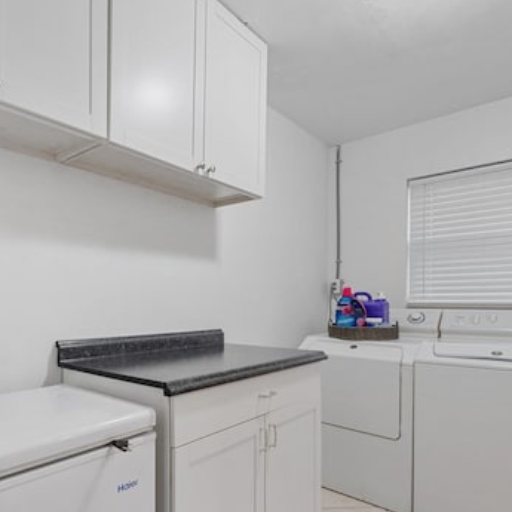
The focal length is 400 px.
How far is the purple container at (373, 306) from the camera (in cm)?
261.1
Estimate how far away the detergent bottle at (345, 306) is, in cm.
266.0
